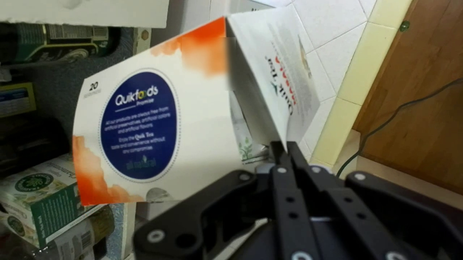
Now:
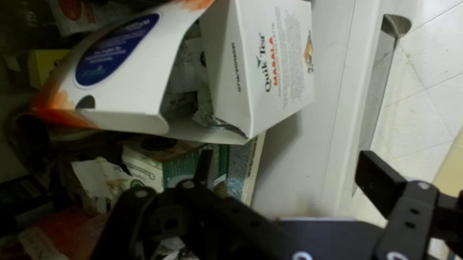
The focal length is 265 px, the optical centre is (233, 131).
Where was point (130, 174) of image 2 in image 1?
[7, 211]
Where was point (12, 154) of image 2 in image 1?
out of view
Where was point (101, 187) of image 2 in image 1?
out of view
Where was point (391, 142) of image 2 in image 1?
hidden
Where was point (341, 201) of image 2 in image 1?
hidden
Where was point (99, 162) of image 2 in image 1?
out of view
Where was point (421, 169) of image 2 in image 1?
hidden
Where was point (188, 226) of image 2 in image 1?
on the gripper
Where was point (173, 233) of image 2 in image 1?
on the gripper
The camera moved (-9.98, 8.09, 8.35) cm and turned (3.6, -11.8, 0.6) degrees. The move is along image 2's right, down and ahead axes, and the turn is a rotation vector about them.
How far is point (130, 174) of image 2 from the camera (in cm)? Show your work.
Same point in image 1: (7, 211)
Lens distortion: small
Without the rotation = (7, 211) rotated by (-3.6, 11.8, -0.6) degrees = (86, 219)
Parallax in y = 219 - 174 = 45 px
Pixels from centre = 219 - 131 = 88 px
Depth = (focal length · move down - pixels from centre · move ahead) / parallax = (265 · 8.09 - 88 · 8.35) / 45 = (2143.85 - 734.8) / 45 = 1409.05 / 45 = 31.3 cm
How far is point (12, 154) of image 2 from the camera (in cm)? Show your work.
Same point in image 1: out of view, so can't triangulate
Depth ≈ 35.1 cm
